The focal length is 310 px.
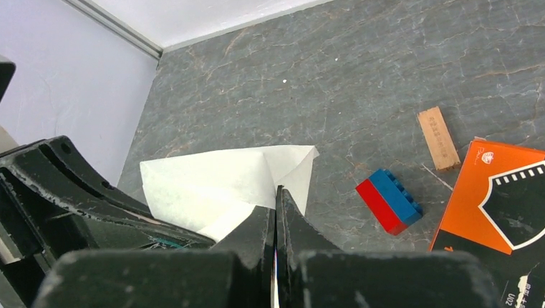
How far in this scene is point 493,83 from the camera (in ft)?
1.107

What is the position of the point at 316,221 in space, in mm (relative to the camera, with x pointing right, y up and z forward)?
(60, -91, 412)

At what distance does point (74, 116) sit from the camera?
773 millimetres

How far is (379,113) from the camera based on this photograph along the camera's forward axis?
0.409 m

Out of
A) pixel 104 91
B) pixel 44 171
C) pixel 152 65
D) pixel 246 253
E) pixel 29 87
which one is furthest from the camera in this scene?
pixel 152 65

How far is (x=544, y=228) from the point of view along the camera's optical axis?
232 millimetres

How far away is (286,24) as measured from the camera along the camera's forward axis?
0.587 metres

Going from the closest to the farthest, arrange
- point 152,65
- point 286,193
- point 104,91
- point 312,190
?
point 286,193 < point 312,190 < point 104,91 < point 152,65

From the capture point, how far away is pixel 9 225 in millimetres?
151

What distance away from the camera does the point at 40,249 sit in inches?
6.35

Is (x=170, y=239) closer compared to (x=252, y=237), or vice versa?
(x=252, y=237)

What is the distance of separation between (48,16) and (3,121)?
10.20 inches

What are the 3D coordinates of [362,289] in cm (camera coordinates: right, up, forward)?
(0.9, -1.4, 3.1)

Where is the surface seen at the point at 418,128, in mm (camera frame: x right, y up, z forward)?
(178, 30, 371)

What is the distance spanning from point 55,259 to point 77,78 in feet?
2.464

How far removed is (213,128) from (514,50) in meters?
0.479

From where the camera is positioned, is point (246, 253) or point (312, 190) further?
point (312, 190)

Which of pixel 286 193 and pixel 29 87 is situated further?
pixel 29 87

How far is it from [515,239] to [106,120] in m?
0.881

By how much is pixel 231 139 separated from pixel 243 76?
5.26 inches

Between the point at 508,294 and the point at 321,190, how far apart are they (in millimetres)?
232

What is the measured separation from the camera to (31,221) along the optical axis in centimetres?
15.8

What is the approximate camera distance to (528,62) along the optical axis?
32.4 centimetres
